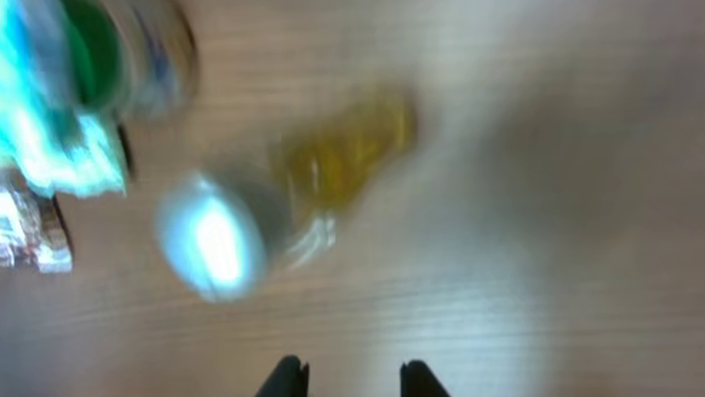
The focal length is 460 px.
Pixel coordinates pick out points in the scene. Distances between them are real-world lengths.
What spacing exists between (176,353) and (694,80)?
15.37 inches

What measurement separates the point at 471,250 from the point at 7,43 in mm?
243

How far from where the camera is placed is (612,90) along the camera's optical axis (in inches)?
8.86

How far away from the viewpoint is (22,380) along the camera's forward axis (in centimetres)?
45.4

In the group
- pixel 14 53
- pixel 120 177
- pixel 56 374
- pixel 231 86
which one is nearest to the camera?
pixel 14 53

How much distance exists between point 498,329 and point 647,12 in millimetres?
189

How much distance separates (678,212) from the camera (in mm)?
233

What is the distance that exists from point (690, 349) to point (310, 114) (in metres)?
0.257

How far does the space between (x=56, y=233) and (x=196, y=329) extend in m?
0.130

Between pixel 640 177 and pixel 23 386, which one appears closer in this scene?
pixel 640 177

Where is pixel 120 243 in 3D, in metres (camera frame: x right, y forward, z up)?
(-0.176, 0.356, -0.034)

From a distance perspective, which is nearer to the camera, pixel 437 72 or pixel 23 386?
pixel 437 72

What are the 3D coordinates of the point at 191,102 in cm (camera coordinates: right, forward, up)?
(-10.1, 29.8, 6.1)

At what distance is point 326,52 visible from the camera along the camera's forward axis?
26.2cm

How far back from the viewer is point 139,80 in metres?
0.243

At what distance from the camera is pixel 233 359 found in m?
0.359

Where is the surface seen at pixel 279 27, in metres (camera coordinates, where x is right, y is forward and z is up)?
(-0.041, 0.266, 0.096)

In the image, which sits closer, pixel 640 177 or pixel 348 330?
pixel 640 177

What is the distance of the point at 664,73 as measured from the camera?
0.216 metres

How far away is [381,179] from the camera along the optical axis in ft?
0.906

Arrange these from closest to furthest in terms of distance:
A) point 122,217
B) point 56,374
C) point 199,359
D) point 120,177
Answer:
point 120,177, point 122,217, point 199,359, point 56,374

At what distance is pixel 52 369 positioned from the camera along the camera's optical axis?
433 millimetres

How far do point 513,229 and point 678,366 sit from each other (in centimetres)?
12.6
